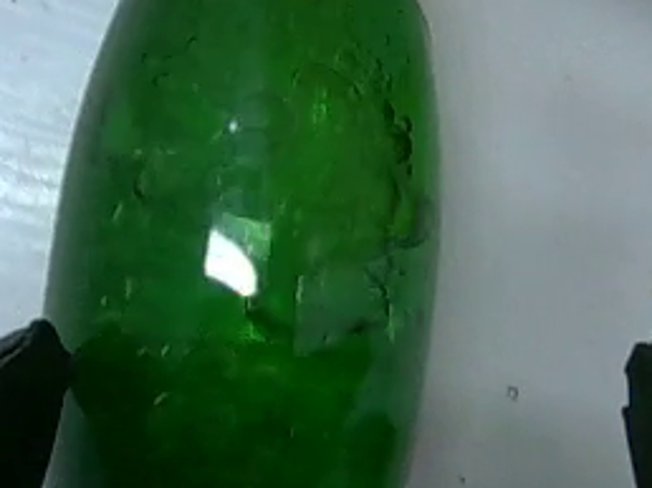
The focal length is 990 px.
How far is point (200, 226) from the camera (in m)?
0.14
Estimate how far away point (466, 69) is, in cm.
22.9
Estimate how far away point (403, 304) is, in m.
0.15
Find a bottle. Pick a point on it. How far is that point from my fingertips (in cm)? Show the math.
Where the fingertips would meet: pixel (340, 359), depth ≈ 14.9 cm
Bottle: pixel (246, 241), depth ≈ 13.9 cm
Forward = object depth - fingertip depth = 13.9 - 14.9 = -1.0 cm
Right of the fingertips ≈ -1.3 cm
Down from the fingertips ≈ -1.8 cm
Total distance = √(forward² + right² + down²) = √((-1.0)² + (-1.3)² + (-1.8)²) = 2.4 cm
